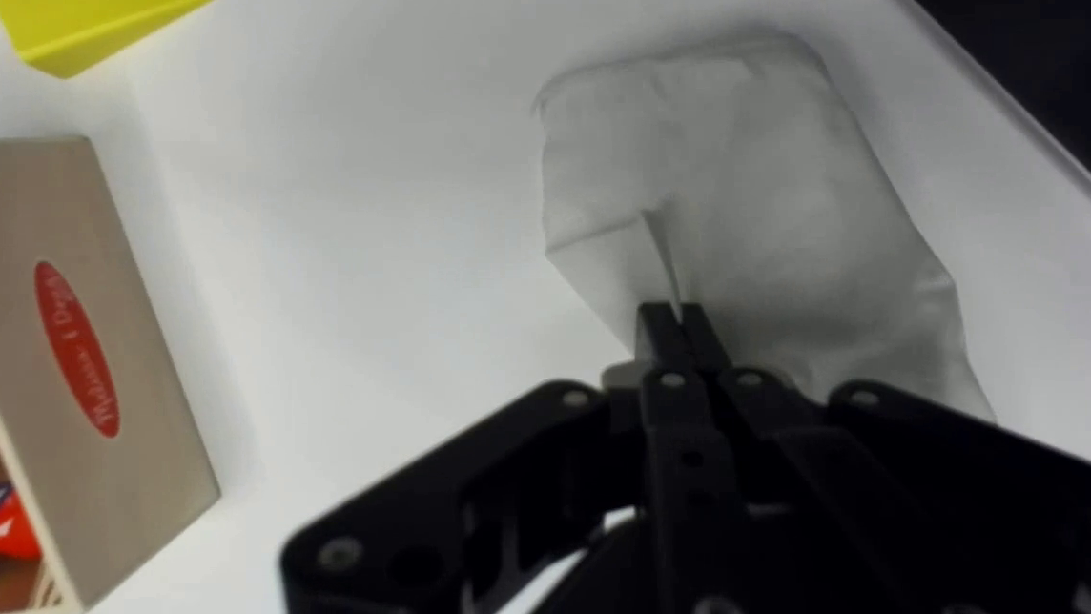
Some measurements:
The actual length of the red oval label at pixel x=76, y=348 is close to 0.056 m.
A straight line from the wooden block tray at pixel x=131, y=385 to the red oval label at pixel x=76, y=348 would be 0.023 m long.
